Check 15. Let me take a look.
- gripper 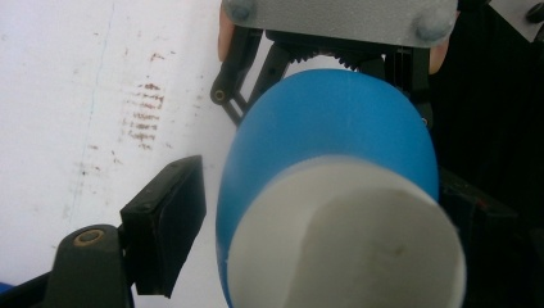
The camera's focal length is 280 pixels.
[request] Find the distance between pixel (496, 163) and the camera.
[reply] 33.1cm
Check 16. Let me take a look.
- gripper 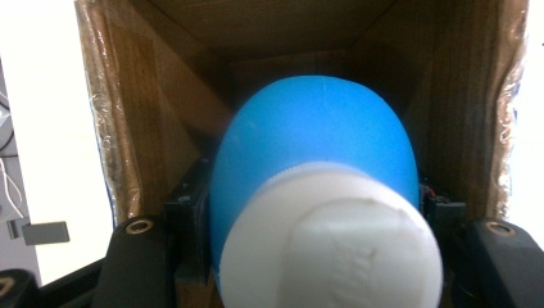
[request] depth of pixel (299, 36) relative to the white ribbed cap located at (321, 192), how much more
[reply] 10.6cm
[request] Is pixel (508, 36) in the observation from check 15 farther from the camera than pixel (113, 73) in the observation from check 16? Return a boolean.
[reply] True
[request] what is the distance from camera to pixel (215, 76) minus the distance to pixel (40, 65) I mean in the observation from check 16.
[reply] -8.1cm
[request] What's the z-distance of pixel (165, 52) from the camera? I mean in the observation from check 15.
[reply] 30.6cm
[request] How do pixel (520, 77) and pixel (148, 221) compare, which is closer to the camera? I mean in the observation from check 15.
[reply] Pixel (148, 221)
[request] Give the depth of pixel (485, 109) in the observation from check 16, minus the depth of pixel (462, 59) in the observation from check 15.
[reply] -28.7cm
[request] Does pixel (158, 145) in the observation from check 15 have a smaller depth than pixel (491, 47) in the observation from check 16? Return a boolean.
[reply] False
